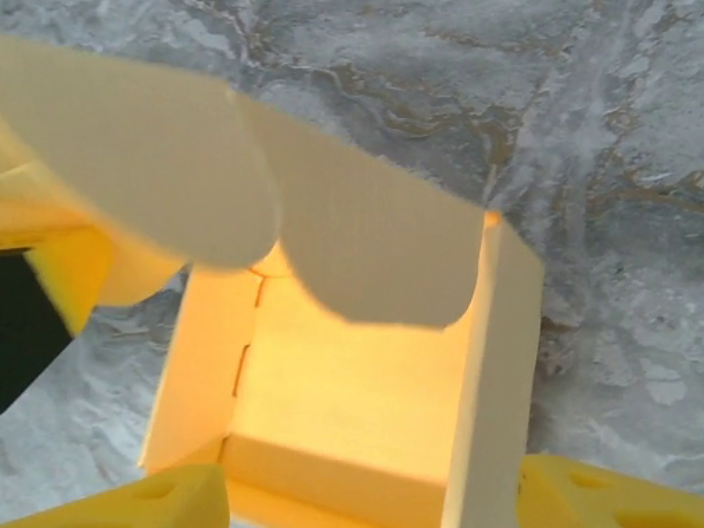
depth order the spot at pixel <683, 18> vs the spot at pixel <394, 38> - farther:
spot at pixel <394, 38>
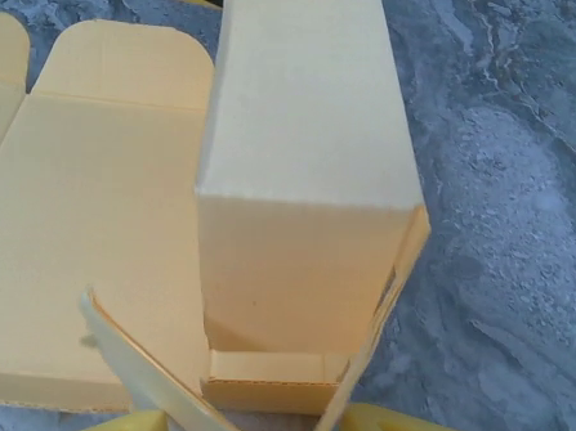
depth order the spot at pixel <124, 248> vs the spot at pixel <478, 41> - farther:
spot at pixel <478, 41>
